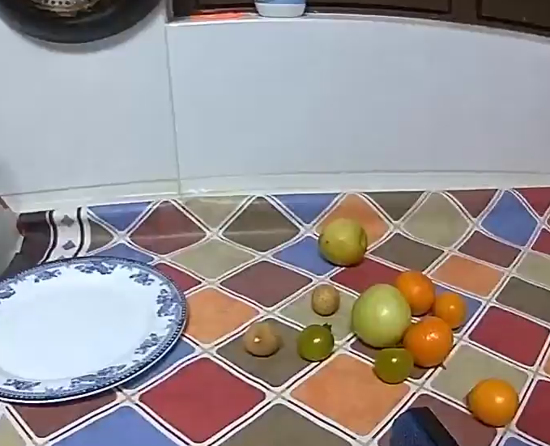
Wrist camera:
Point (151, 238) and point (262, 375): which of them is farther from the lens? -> Depth comparison of point (151, 238) and point (262, 375): the farther is point (151, 238).
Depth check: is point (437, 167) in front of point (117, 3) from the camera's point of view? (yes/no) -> No.
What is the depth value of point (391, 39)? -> The distance from the camera to point (391, 39) is 54.2 cm.
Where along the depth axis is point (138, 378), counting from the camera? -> Seen from the camera, point (138, 378) lies at a depth of 35.0 cm.
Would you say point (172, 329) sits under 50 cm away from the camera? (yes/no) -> Yes.
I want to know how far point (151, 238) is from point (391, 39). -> Straight-line distance, point (151, 238) to point (391, 39): 36.4 cm.
